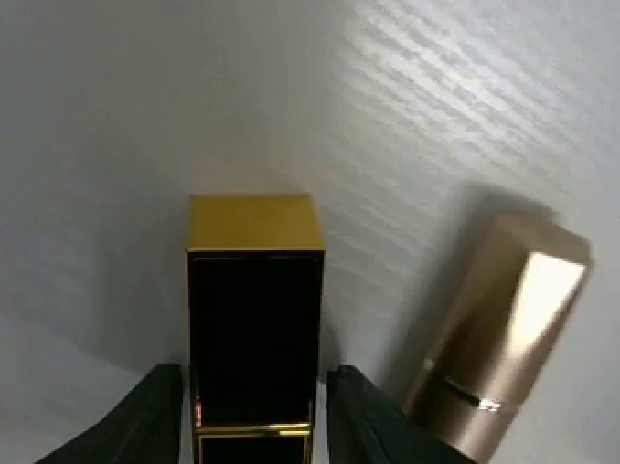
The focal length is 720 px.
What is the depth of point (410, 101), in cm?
12.4
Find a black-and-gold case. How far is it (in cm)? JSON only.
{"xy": [253, 309], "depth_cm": 12.1}
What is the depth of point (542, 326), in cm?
12.5
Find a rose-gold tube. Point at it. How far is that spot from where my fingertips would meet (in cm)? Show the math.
Where the fingertips would meet: at (252, 376), depth ≈ 14.9 cm
Rose-gold tube: at (500, 337), depth ≈ 12.6 cm
Ahead = object depth - fingertip depth = 12.6 - 14.9 = -2.3 cm
Right of the fingertips ≈ 4.4 cm
Down from the fingertips ≈ -1.0 cm
Total distance = √(ahead² + right² + down²) = √((-2.3)² + 4.4² + (-1.0)²) = 5.1 cm
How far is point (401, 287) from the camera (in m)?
0.142
